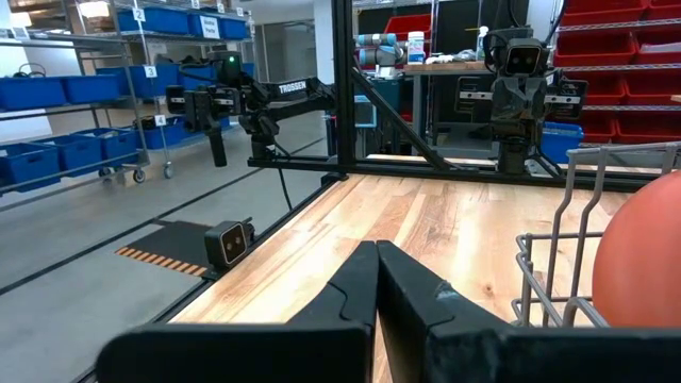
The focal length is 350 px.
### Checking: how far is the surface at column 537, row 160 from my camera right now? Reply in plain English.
Maybe 2.3 feet.

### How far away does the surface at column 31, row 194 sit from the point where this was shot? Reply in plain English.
Approximately 9.7 feet.

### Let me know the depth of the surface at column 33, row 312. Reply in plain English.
Maybe 5.2 feet.

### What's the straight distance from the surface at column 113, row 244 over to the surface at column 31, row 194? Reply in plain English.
Roughly 4.9 feet.

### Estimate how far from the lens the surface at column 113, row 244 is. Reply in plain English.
Looks like 7.1 feet.

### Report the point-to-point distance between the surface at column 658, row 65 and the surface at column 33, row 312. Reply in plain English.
Roughly 14.5 feet.

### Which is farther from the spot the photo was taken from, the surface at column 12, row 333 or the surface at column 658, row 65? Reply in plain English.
The surface at column 658, row 65.

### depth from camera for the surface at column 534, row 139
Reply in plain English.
Somewhere near 2.2 feet.

